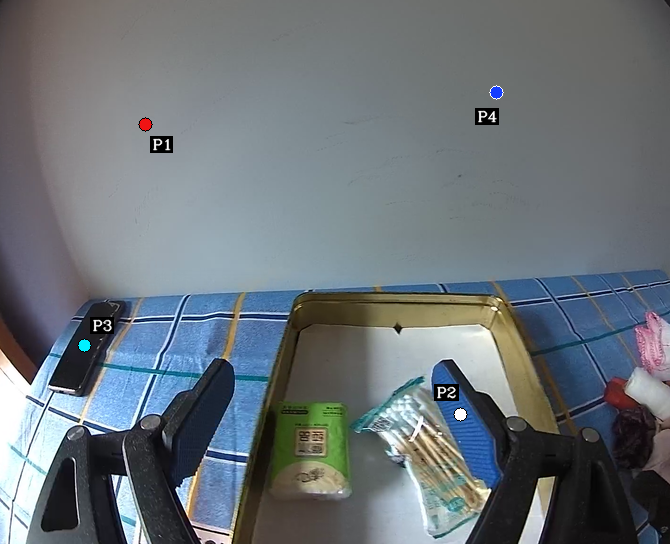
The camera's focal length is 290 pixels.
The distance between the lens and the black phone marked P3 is 25.7 centimetres.
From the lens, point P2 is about 8.1 centimetres away.
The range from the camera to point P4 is 21.8 centimetres.
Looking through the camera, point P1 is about 22.4 centimetres away.
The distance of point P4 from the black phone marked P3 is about 55.0 centimetres.
